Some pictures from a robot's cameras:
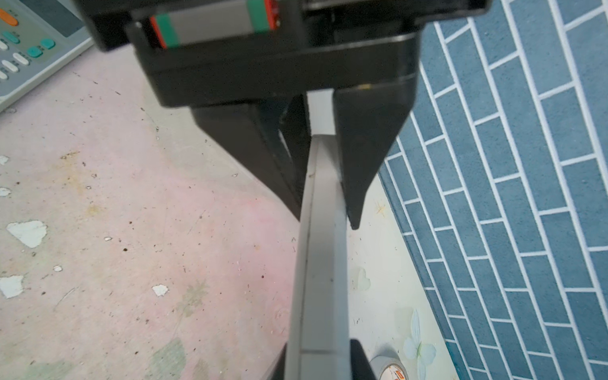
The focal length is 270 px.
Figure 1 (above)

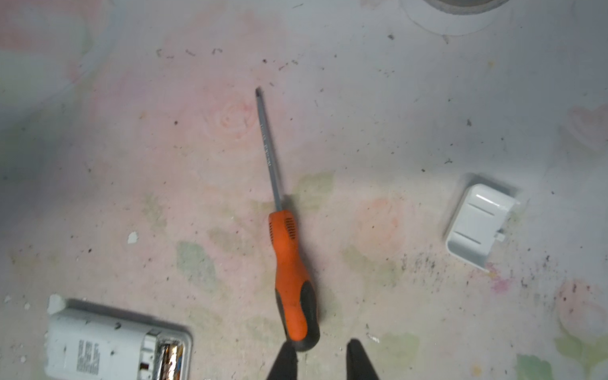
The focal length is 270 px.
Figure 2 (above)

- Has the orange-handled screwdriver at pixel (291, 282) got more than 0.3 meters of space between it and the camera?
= No
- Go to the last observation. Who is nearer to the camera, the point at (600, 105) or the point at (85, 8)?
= point at (600, 105)
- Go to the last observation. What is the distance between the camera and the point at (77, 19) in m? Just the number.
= 0.277
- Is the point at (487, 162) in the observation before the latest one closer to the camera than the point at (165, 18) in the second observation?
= No
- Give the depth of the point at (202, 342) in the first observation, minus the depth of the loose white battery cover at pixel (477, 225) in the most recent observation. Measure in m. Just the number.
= 0.061
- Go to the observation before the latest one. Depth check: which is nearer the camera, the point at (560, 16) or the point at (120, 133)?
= point at (120, 133)
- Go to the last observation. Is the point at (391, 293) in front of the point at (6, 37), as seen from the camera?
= Yes
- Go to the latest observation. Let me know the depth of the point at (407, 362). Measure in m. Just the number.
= 0.209
